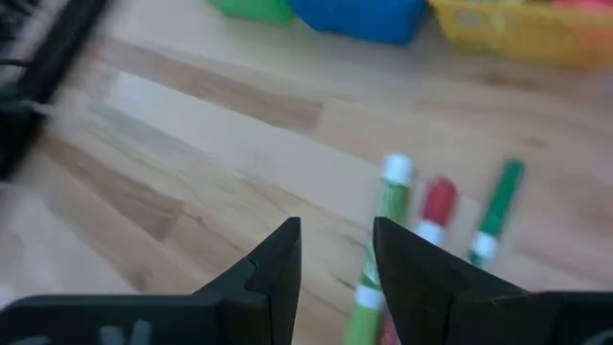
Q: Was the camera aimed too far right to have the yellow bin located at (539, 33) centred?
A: No.
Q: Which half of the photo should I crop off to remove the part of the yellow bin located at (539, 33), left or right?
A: Right.
